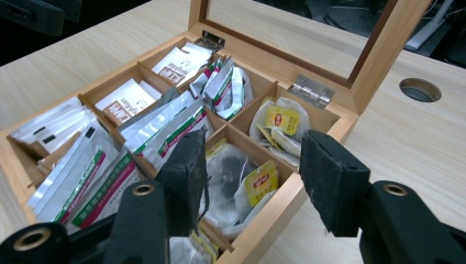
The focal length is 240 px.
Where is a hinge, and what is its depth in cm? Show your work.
Location: (309, 90)
Endpoints: (295, 82), (330, 101)
Size in the image = √((330 - 295)² + (101 - 82)²) = 40 px
Physical size ≈ 3.7 cm
Depth = focal length · physical size / size in the image = 240 · 3.7 / 40 = 22.2 cm
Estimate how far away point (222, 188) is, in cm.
19.6
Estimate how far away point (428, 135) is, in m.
0.276
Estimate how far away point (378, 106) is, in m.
0.308
